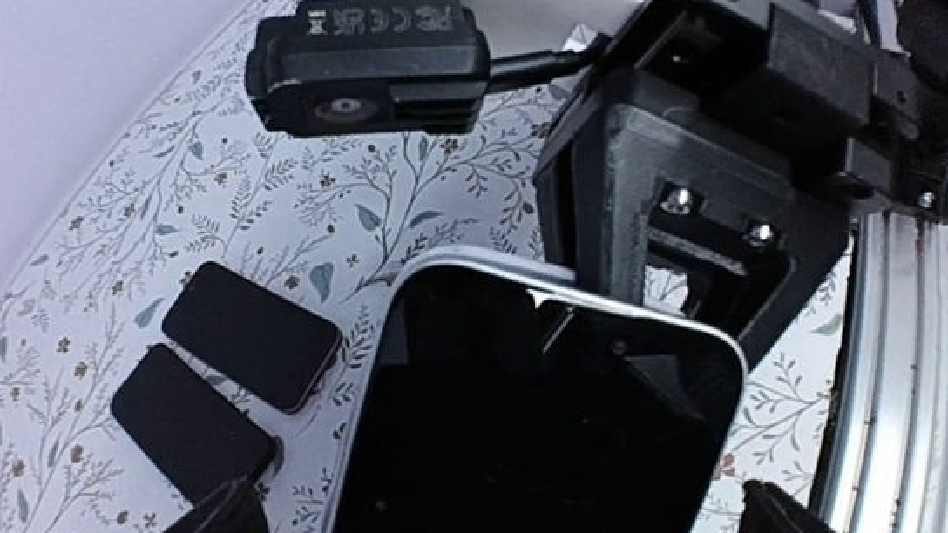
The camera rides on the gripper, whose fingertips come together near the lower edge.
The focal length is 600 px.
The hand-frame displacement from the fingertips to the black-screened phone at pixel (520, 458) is 0.004 m to the right, 0.004 m up and 0.012 m forward.
